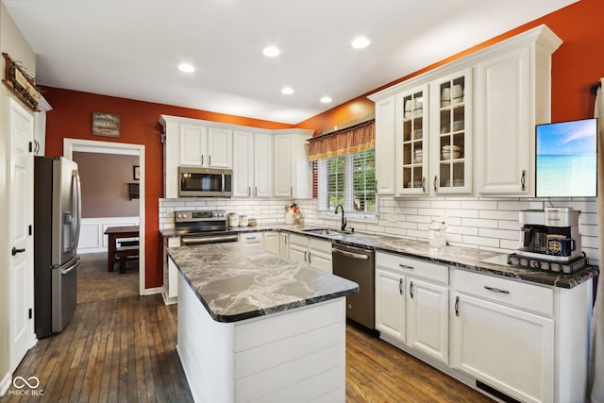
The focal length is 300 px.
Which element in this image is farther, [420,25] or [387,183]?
[387,183]

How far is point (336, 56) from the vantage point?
2906mm

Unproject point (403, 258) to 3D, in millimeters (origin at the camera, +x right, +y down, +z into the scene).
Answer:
(867, 484, 2584)

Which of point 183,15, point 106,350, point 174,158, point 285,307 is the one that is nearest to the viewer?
point 285,307

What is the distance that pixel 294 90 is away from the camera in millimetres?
3814

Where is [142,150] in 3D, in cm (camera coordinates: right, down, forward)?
(-225, -72, 425)

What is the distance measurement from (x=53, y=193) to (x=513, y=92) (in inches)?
159

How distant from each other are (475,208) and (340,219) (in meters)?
1.99

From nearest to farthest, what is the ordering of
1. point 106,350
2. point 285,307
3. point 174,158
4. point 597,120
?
point 285,307 → point 597,120 → point 106,350 → point 174,158

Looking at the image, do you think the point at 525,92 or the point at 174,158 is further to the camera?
the point at 174,158

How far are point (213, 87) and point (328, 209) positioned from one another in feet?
7.76

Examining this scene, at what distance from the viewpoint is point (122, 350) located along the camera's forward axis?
2742 mm

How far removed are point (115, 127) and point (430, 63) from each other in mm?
3969

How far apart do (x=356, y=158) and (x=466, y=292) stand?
2453mm

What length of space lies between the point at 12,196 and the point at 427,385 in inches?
135

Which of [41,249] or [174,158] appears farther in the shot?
[174,158]

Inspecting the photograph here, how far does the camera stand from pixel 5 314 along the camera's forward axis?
7.29 feet

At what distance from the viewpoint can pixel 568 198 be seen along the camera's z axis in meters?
2.11

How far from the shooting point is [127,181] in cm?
793

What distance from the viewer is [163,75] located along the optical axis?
337 cm

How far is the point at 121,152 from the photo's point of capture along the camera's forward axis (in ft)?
25.0

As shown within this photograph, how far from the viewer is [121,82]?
11.7 ft

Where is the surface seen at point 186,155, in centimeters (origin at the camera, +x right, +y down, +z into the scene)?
(-161, -64, 421)
